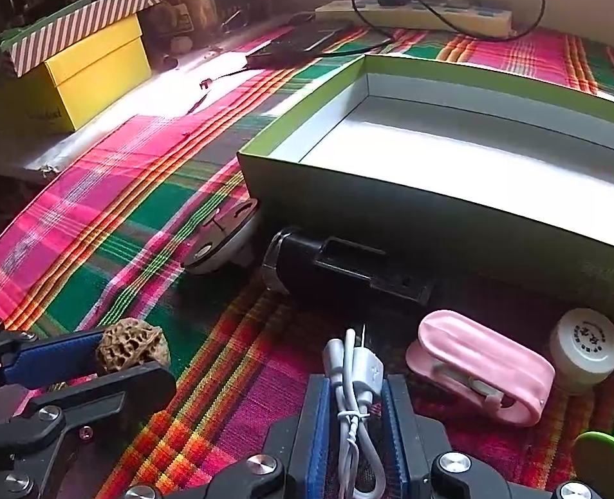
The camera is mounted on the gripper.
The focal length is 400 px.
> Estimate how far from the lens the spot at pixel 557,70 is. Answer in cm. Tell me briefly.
The distance from the camera to the spot at pixel 557,70 is 30.7 centimetres.
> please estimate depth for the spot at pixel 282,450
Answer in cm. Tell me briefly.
In this image, the depth of the spot at pixel 282,450 is roughly 8.3 centimetres.
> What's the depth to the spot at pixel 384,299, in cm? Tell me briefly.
From the lens, the spot at pixel 384,299 is about 13.4 centimetres away.
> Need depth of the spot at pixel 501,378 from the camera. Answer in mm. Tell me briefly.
The depth of the spot at pixel 501,378 is 101 millimetres.
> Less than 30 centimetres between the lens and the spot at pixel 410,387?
Yes.
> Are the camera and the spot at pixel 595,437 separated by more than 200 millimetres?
No.
